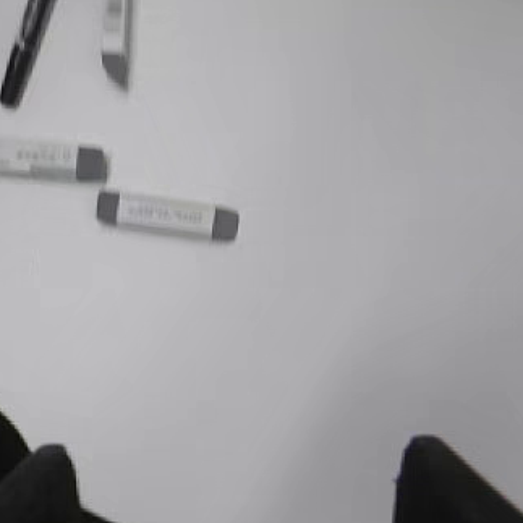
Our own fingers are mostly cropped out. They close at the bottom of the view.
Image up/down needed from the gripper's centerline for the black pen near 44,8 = up
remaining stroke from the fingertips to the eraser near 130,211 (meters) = 0.25
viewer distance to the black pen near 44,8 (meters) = 0.36
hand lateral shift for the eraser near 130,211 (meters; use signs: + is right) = -0.05
